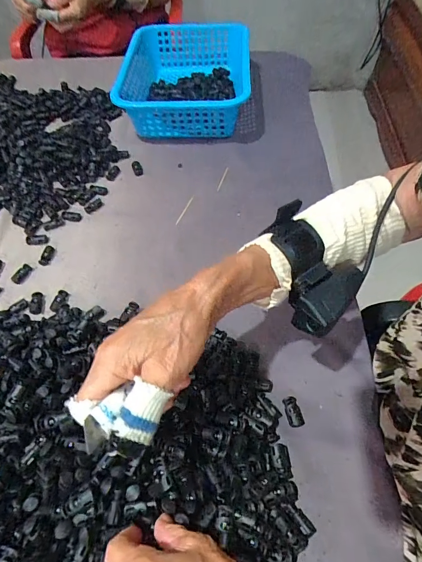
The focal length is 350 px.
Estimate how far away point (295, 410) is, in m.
0.345
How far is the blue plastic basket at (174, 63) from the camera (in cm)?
63.3
